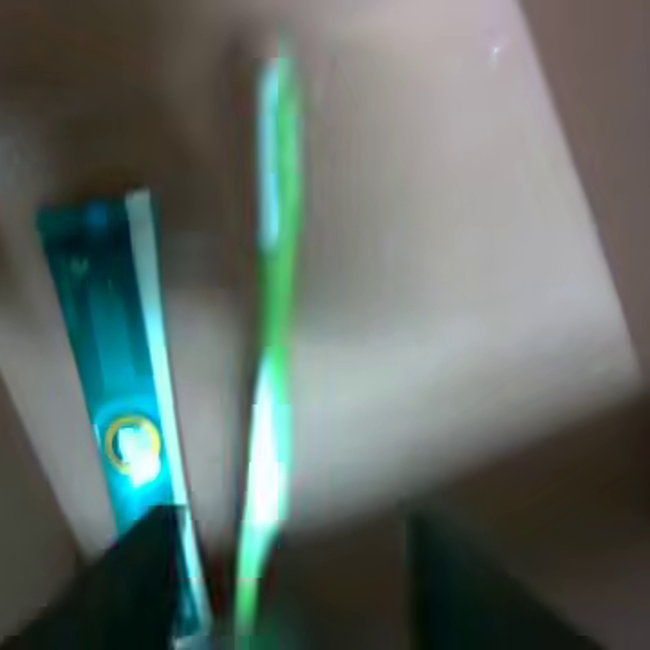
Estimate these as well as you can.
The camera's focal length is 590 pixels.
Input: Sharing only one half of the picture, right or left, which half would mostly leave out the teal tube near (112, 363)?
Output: right
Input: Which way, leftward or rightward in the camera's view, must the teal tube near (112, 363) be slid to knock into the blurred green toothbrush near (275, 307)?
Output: rightward
